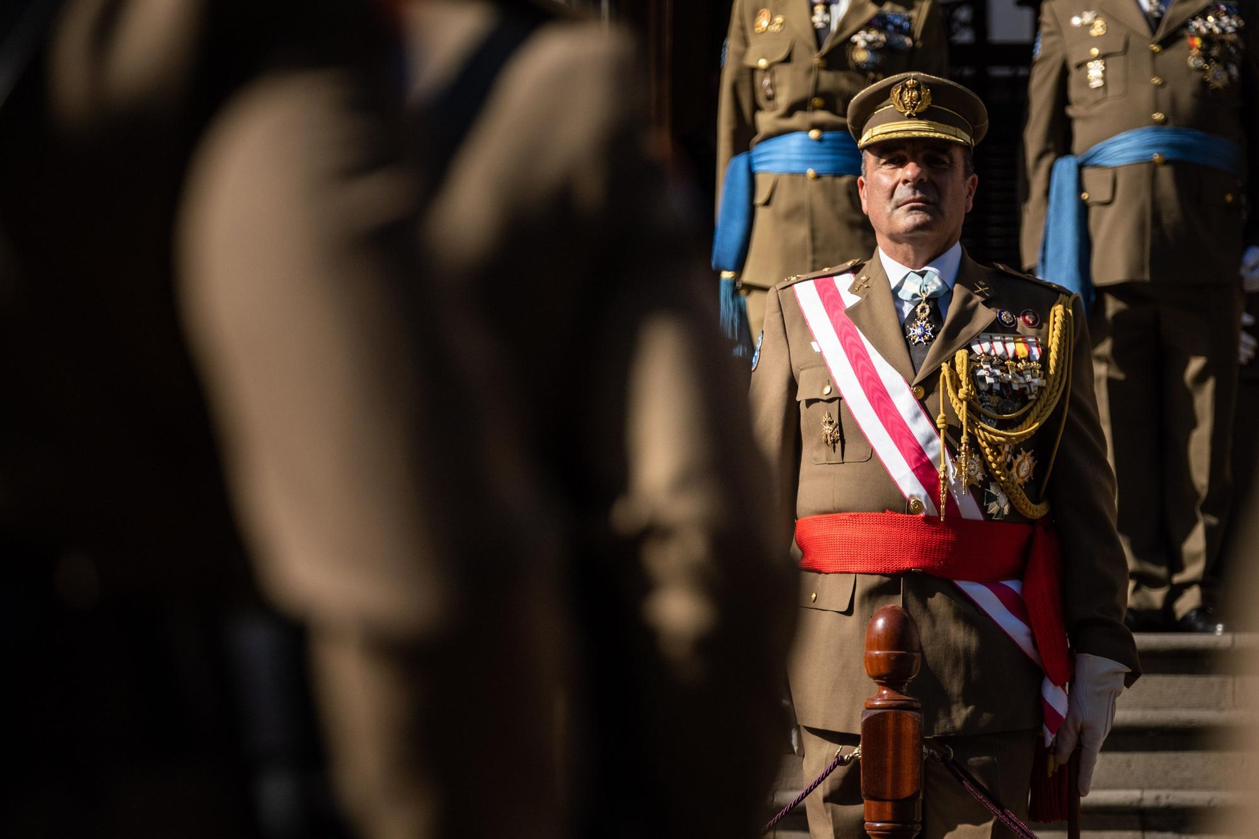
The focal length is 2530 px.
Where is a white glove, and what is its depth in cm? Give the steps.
Pixel: (1089, 712)
Endpoints: (1080, 795), (1100, 656)
Span in pixels = √((1100 − 1080)² + (795 − 656)²) = 140 px
Physical span ≈ 19.8 cm
Distance from the camera = focal length × physical span / span in pixels = 2530 × 19.8 / 140 = 357.8 cm
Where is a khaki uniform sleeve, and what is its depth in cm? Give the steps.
Pixel: (1088, 520)
Endpoints: (1072, 301), (1129, 683)
Span in pixels = √((1129 − 1072)² + (683 − 301)²) = 386 px
Physical span ≈ 55.5 cm
Distance from the camera = focal length × physical span / span in pixels = 2530 × 55.5 / 386 = 363.8 cm
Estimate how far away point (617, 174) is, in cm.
191.7
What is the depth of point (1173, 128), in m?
5.130
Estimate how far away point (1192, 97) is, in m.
5.130
